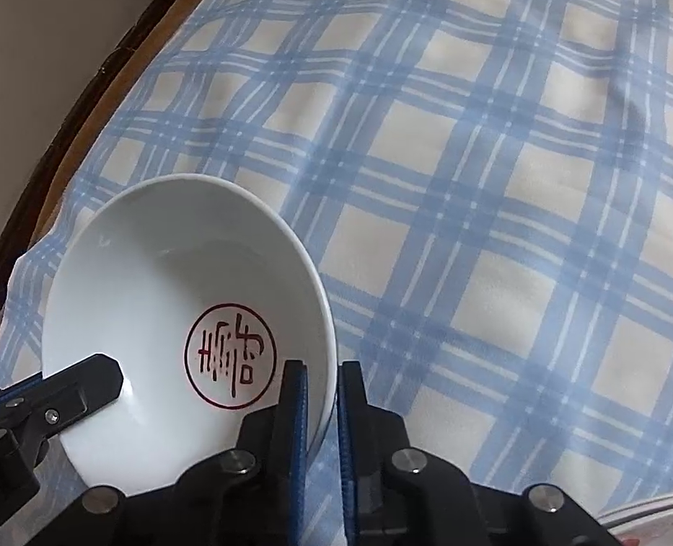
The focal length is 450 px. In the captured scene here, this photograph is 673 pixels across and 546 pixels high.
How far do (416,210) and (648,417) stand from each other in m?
0.118

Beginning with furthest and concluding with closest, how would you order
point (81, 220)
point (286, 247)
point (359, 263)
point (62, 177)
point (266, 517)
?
point (62, 177), point (81, 220), point (359, 263), point (286, 247), point (266, 517)

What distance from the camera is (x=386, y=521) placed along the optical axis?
68 mm

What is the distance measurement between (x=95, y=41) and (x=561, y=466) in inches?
43.51

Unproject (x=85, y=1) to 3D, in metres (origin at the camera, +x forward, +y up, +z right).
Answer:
(0.728, 0.595, -0.547)

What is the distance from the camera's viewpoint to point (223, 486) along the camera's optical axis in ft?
0.233

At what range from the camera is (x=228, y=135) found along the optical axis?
0.206 meters

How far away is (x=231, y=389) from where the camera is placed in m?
0.158

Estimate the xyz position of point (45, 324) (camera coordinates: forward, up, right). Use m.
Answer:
(0.140, -0.020, -0.109)

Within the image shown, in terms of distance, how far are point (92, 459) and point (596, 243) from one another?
0.193 m

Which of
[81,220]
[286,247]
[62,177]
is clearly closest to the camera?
[286,247]

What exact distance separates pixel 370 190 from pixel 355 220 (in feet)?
0.044

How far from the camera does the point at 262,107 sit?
203 millimetres

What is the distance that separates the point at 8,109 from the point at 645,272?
41.77 inches

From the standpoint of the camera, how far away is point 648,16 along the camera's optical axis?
158 millimetres

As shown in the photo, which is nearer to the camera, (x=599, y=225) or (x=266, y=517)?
(x=266, y=517)

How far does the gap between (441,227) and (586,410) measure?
0.085 meters

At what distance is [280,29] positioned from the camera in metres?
0.224

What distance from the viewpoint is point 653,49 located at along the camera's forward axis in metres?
0.154

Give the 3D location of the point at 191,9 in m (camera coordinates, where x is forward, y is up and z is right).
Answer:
(0.342, 0.243, -0.132)

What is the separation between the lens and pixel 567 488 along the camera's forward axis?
126mm

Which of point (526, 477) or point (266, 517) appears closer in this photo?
point (266, 517)

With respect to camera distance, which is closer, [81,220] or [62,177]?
[81,220]
